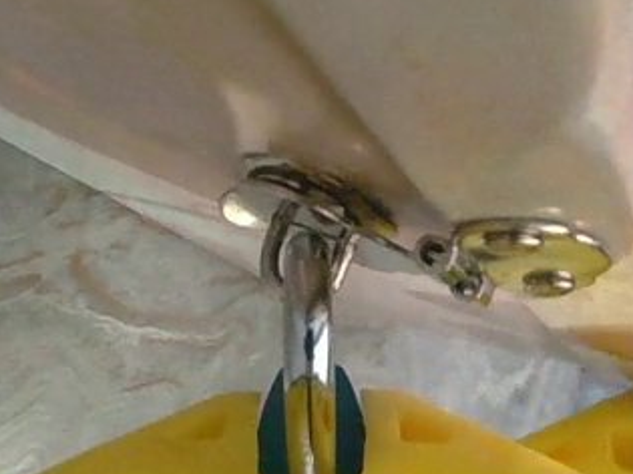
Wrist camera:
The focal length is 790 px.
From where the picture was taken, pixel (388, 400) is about 9 cm away.
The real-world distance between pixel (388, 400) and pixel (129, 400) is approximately 7 cm.
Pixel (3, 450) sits 12 cm from the camera.
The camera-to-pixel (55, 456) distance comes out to 13 cm.
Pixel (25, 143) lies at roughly 11 cm from the camera.
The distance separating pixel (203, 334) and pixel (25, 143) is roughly 7 cm.
